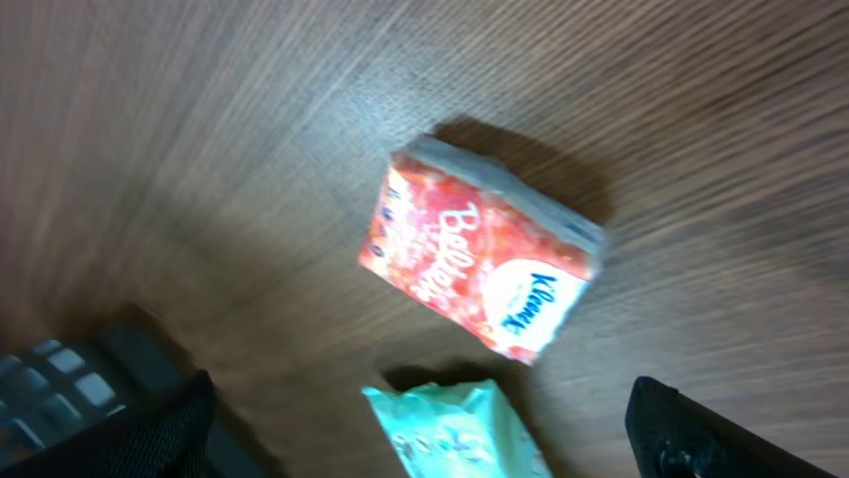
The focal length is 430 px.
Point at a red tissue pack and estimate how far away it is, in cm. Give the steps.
Position in the image: (480, 259)
Endpoints: (381, 187), (573, 305)
Apparent span = √((573 − 381)² + (305 − 187)²) = 225 px
Real span ≈ 7.1 cm
Distance = focal length × real span / apparent span = 430 × 7.1 / 225 = 13.6 cm
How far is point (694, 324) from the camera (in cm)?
14.6
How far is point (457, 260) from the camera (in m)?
0.14
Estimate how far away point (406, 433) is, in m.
0.20
